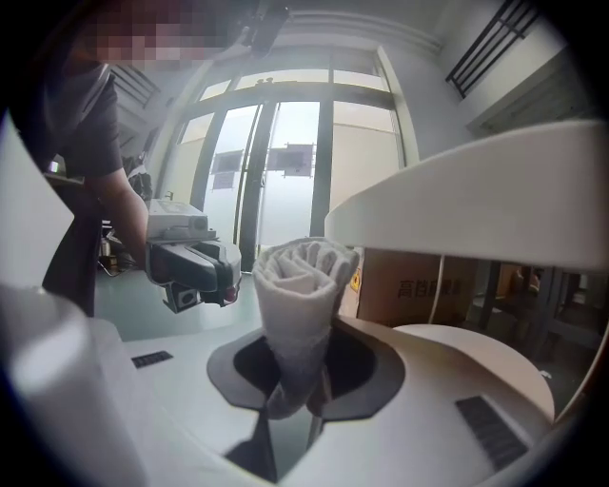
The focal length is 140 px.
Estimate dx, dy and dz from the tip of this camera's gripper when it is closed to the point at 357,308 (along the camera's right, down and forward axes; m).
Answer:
(0.193, 0.194, 0.400)

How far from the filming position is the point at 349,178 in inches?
60.36

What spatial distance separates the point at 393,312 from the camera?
1.635 ft

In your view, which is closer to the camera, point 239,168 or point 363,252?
point 363,252

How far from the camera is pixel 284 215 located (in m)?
1.549

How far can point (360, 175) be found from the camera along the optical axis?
60.15 inches

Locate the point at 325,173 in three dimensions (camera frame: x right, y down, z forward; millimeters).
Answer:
(192, -768, 1484)

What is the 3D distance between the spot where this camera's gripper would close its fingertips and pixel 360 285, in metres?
0.462

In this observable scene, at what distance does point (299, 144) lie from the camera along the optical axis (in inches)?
60.33

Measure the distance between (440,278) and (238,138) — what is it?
2.383m

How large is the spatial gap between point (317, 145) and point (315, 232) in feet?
3.401

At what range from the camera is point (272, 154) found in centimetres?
154.3

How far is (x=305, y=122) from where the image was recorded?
1.531 m

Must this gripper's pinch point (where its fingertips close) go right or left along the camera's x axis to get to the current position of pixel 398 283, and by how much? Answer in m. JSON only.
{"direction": "right", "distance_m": 0.357}

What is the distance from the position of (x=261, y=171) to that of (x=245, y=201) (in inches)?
15.13

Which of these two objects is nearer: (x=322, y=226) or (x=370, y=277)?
(x=370, y=277)

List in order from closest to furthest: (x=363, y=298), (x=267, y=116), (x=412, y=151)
(x=363, y=298) → (x=412, y=151) → (x=267, y=116)

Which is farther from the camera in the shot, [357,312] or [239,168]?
[239,168]

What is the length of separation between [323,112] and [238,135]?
116.5 centimetres

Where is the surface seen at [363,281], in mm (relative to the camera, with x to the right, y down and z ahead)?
(205, 138, 504)

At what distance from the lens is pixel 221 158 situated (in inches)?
62.57

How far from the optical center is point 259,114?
152.6 cm

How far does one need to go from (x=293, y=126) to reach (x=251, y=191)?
40.07 inches

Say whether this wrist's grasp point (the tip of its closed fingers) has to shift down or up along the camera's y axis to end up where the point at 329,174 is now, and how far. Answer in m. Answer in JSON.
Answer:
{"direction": "up", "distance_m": 0.809}

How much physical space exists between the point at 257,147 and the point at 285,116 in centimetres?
61.7

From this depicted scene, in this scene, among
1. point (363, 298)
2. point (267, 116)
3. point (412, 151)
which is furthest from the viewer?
point (267, 116)

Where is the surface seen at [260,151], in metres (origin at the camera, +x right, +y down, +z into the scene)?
(-0.579, -1.108, 1.521)
